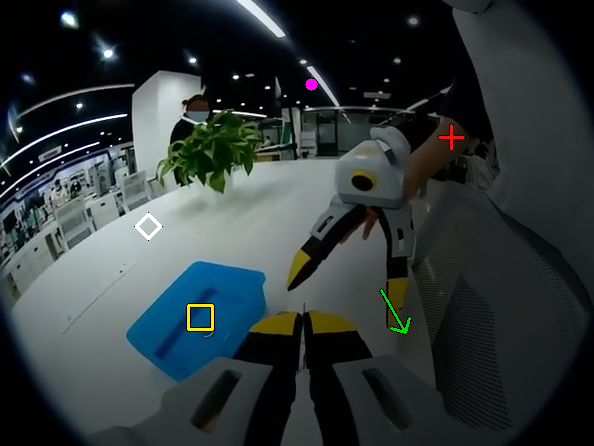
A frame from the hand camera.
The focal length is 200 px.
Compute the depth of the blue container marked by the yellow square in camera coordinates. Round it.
~22 cm
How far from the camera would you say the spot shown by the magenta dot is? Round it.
~406 cm
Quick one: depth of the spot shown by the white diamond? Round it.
~54 cm
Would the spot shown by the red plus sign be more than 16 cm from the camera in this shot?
yes
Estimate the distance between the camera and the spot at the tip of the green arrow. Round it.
~19 cm
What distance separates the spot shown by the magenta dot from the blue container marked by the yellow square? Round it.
~532 cm
